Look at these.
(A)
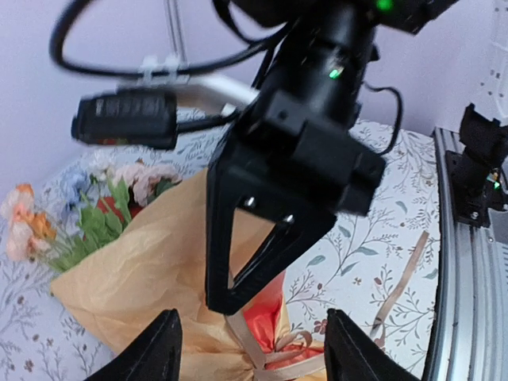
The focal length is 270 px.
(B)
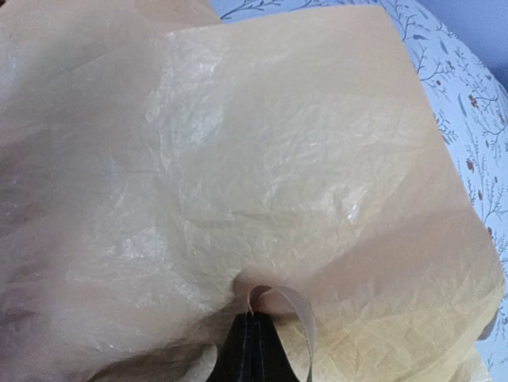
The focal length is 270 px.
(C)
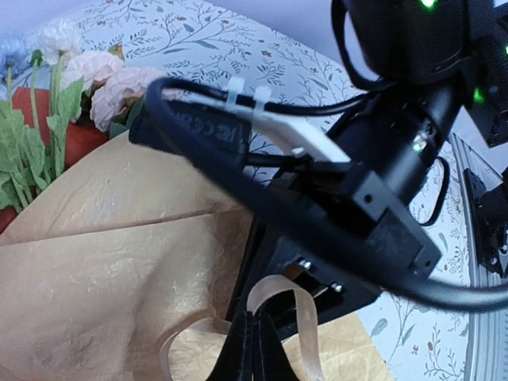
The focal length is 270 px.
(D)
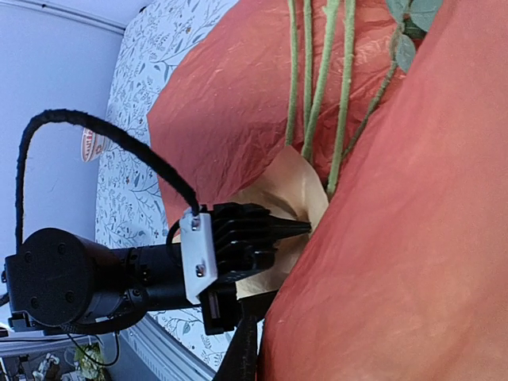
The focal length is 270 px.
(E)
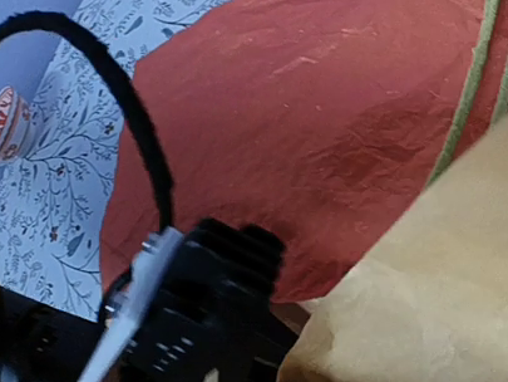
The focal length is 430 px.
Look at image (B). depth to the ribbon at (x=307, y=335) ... 9.4 centimeters
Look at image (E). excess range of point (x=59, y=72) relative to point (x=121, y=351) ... 43.1 centimeters
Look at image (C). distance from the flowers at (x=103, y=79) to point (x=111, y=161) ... 8.5 centimeters
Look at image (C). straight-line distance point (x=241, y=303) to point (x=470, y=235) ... 38.3 centimeters
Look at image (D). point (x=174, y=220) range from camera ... 39.5 centimeters
